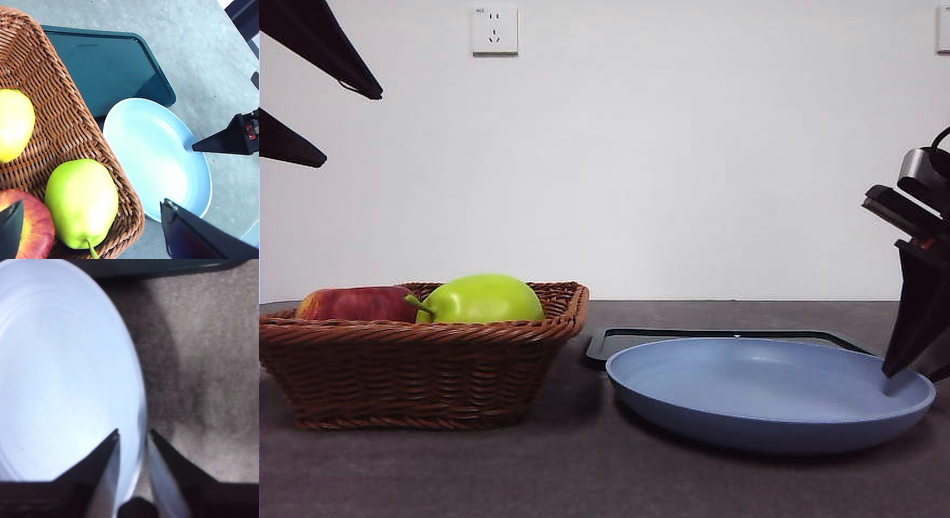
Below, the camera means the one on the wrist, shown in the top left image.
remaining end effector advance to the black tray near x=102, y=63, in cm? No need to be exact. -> 39 centimetres
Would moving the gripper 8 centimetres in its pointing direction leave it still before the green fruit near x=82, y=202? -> yep
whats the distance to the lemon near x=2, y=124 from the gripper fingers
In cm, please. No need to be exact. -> 17 centimetres
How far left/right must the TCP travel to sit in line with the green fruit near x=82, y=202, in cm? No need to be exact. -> left by 1 centimetre
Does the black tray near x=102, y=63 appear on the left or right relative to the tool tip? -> right
